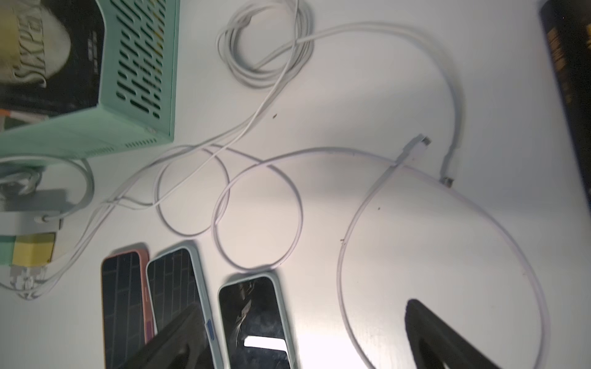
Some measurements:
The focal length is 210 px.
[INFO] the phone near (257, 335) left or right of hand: left
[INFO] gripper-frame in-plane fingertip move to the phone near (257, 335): 0.04 metres left, 0.15 metres down
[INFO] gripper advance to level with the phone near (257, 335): 0.07 metres
